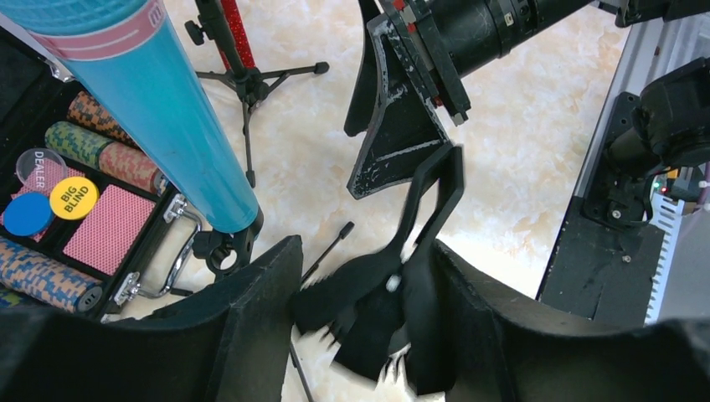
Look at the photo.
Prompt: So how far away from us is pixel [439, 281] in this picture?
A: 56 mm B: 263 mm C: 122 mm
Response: C

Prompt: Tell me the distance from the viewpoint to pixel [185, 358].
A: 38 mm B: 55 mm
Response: B

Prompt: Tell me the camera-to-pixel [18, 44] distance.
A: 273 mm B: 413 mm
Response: B

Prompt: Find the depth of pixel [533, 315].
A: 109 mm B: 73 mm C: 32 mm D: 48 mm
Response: B

